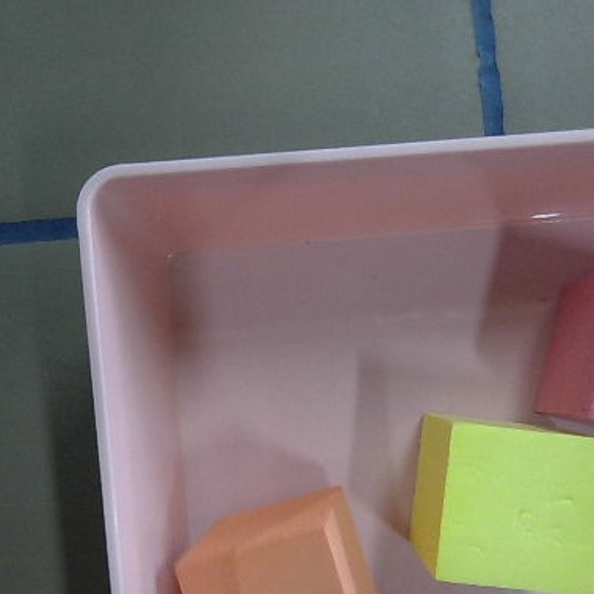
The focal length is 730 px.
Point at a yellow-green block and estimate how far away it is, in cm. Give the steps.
Location: (511, 505)
Edge pixels: (501, 586), (520, 426)
Size in the image = √((520 − 501)² + (586 − 426)²) = 161 px
Physical size ≈ 6.2 cm
Distance = focal length × physical size / size in the image = 730 × 6.2 / 161 = 28.1 cm
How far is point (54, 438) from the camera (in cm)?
33.9
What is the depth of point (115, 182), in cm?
23.9
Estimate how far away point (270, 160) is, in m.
0.236
